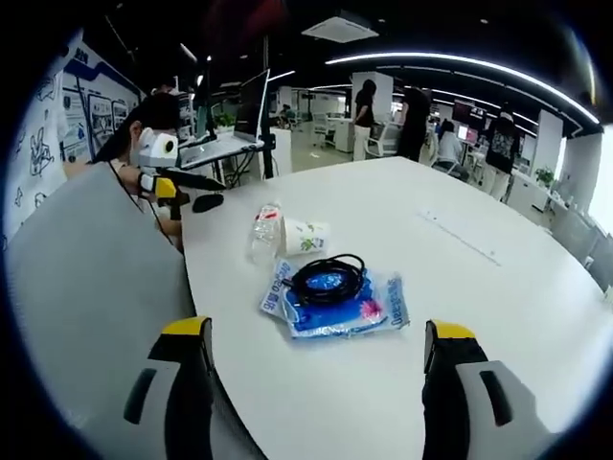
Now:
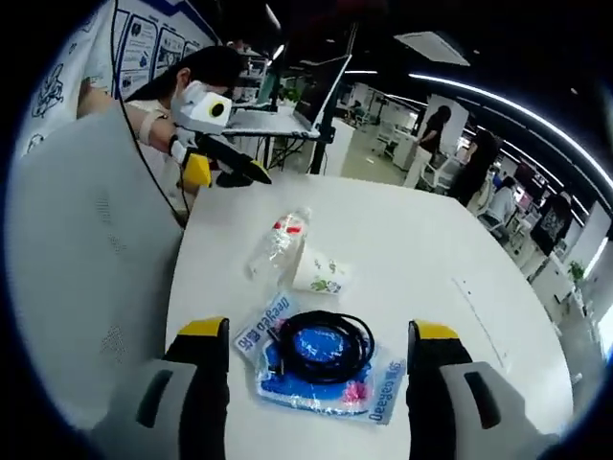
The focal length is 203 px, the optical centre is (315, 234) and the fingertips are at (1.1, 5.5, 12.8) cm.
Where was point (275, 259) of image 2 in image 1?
[265, 236]
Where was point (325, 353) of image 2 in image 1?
[333, 283]
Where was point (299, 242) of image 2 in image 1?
[279, 222]
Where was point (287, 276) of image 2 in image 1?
[280, 250]
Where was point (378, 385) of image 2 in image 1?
[386, 299]
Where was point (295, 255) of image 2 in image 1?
[280, 233]
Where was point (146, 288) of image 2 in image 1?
[170, 294]
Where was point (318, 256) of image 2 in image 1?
[297, 223]
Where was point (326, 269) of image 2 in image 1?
[306, 230]
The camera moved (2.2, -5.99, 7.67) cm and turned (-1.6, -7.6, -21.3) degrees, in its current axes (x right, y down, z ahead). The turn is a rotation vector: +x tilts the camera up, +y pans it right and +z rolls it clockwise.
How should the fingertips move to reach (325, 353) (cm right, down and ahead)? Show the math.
Same point in image 1: (333, 283)
Lens distortion: too large to triangulate
Depth ~ 21.7 cm
Right of the camera ~ 1.2 cm
Down from the camera ~ 14.5 cm
Offset = (right, down, depth) - fingertips = (1.2, 14.5, 21.7) - (1.1, 5.5, 12.8) = (0.1, 9.0, 8.9) cm
If I closed now, would that point be between the fingertips? no
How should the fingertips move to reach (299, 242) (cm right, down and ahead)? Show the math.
Same point in image 1: (279, 222)
Lens distortion: small
With the camera's turn undone = (279, 222) rotated by (1.6, 7.6, 21.3) degrees = (313, 209)
Disparity in y = 209 - 242 = -33 px
Pixels from centre = 209 - 234 = -25 px
Depth = (focal length * move down - pixels from centre * move ahead) / disparity = (203 * (-5.99) - (-25) * 7.67) / (-33) = (-1215.97 - (-191.75)) / (-33) = -1024.22 / (-33) = 31.0 cm
Right of the camera = (x - centre x) * depth / focal length = (299 - 315) * 31.0 / 203 = -2.4 cm
Down from the camera = (y - centre y) * depth / focal length = (242 - 234) * 31.0 / 203 = 1.2 cm
Offset = (right, down, depth) - fingertips = (-2.4, 1.2, 31.0) - (1.1, 5.5, 12.8) = (-3.5, -4.3, 18.2) cm
If I closed now, would that point be between the fingertips? no
